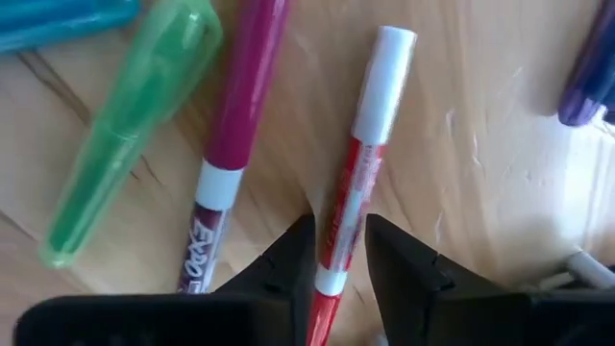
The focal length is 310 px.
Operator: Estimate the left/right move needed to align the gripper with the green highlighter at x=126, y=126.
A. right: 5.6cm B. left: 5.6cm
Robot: B
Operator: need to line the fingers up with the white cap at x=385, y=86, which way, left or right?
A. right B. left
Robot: A
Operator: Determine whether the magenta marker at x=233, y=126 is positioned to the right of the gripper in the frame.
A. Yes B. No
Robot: B
